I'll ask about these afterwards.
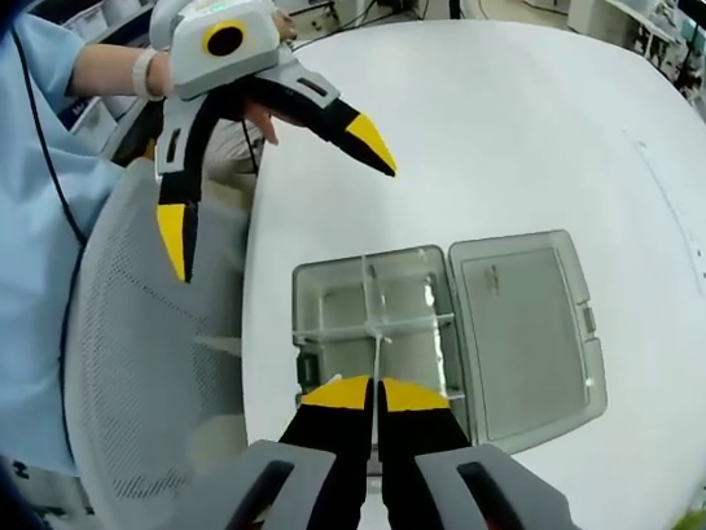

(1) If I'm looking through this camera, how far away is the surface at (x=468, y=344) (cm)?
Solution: I'd estimate 17.3 cm.
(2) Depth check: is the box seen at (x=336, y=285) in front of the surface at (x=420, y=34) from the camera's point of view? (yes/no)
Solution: Yes.
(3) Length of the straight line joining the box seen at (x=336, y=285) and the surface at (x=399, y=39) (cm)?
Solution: About 51.7 cm apart.
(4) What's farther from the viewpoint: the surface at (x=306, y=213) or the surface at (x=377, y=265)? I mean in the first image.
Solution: Farther: the surface at (x=306, y=213)
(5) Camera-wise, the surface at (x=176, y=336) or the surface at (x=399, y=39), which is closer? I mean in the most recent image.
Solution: The surface at (x=176, y=336) is nearer.
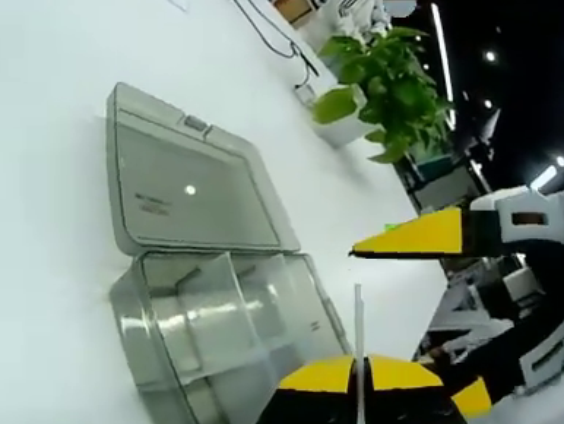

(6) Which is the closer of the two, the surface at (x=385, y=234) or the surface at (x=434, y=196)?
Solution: The surface at (x=385, y=234) is nearer.
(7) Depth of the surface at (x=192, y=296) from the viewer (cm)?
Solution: Around 18.4 cm.
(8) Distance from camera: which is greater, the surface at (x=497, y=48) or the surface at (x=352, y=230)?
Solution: The surface at (x=497, y=48) is the more distant one.
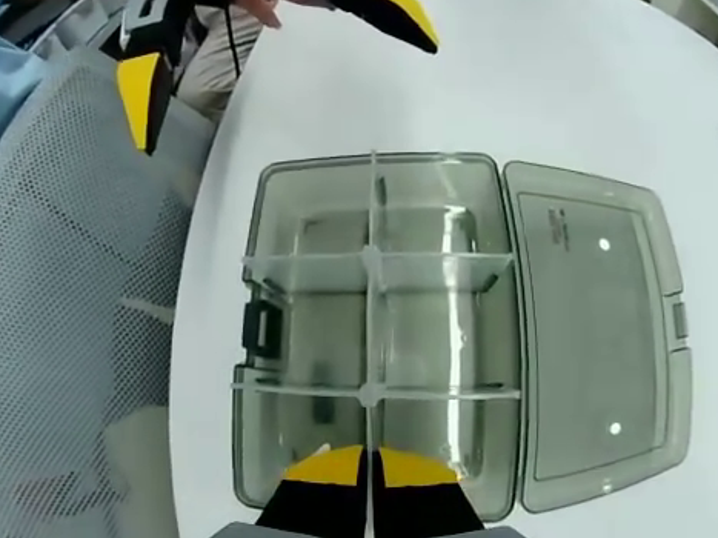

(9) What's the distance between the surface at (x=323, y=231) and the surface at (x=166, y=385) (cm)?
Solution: Roughly 17.2 cm.
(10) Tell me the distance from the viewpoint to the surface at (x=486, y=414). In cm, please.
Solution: 13.7 cm.
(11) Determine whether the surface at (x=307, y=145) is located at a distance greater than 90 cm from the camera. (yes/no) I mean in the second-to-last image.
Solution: No.
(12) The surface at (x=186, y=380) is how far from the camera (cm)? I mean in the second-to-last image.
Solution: Its depth is about 14.8 cm.
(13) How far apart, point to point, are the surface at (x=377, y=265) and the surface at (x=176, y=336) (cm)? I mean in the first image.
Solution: My estimate is 21.2 cm.
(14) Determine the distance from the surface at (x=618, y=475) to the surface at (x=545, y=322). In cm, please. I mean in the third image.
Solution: Best guess: 8.9 cm.
